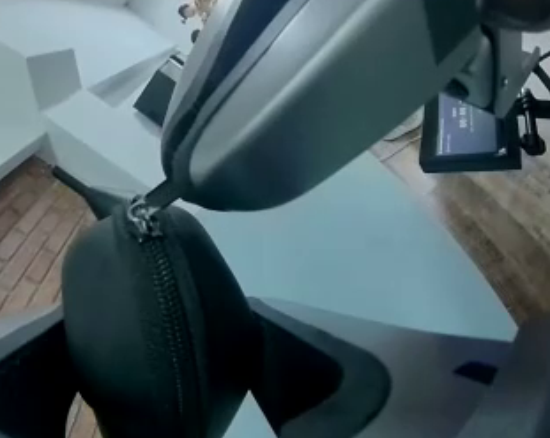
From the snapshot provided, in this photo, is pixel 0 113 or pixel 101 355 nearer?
pixel 101 355

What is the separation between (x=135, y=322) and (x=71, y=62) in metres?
1.25

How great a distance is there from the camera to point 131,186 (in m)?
0.90

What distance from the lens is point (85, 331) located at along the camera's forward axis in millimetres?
70

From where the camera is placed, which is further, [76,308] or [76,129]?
[76,129]

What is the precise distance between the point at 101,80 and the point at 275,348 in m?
1.61

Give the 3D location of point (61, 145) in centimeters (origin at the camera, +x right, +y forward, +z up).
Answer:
(-73.9, 70.7, 24.8)

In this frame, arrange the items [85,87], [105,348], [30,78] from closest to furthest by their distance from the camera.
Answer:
[105,348] < [30,78] < [85,87]

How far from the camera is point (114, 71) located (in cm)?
131.7

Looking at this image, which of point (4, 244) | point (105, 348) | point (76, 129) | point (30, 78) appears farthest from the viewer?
point (76, 129)

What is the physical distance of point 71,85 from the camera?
799 mm

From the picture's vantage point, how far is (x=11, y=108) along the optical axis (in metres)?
0.56

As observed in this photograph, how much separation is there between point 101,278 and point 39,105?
0.99m

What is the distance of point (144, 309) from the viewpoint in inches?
2.71

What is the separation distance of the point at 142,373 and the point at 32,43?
1.15 m

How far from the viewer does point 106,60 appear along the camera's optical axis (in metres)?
1.32

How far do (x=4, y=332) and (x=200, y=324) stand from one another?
63 mm

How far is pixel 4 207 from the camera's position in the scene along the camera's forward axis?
50.9 cm

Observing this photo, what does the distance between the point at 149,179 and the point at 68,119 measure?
400 millimetres

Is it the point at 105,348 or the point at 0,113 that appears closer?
the point at 105,348

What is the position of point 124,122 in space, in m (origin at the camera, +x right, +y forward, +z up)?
(-0.663, 1.024, 0.439)

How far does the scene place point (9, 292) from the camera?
0.44 meters

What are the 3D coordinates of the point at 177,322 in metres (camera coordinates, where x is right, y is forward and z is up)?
(-0.026, 0.072, -0.030)
